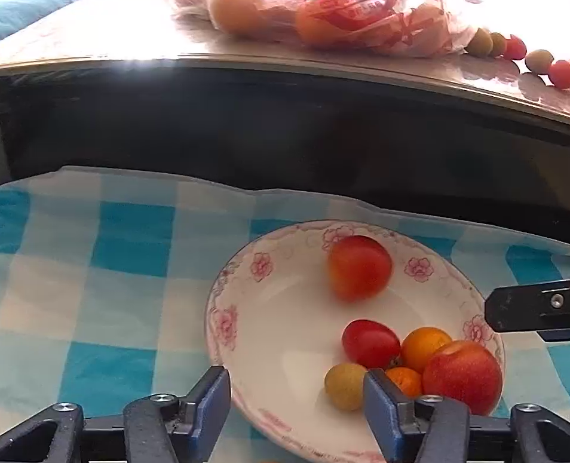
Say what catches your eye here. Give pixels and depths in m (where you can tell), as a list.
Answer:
- blue-and-white checked cloth (62, 290): 0.271 m
- orange citrus (425, 348)
- small red tomato (370, 344): 0.244 m
- tan round fruit (344, 386): 0.226 m
- large red apple-like fruit (462, 377): 0.200 m

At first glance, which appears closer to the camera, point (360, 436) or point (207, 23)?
point (360, 436)

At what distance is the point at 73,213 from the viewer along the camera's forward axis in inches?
11.85

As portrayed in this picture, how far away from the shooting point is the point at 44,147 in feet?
0.937

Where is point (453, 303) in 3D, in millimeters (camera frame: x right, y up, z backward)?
(116, -48, -290)

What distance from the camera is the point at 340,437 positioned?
220mm

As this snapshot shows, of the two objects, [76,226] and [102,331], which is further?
[76,226]

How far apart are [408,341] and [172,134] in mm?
201

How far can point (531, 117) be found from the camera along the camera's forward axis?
270mm

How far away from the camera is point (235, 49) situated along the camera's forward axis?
255 mm

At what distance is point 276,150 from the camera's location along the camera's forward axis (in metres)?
0.305

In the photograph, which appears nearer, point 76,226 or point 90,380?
point 90,380

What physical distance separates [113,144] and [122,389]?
0.538ft

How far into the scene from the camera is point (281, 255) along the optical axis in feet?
0.997

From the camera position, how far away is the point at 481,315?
274 millimetres

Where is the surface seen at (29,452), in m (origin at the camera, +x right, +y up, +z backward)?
(-0.056, -0.046, -0.076)

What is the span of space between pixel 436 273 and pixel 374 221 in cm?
6.1

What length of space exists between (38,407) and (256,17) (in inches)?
10.25
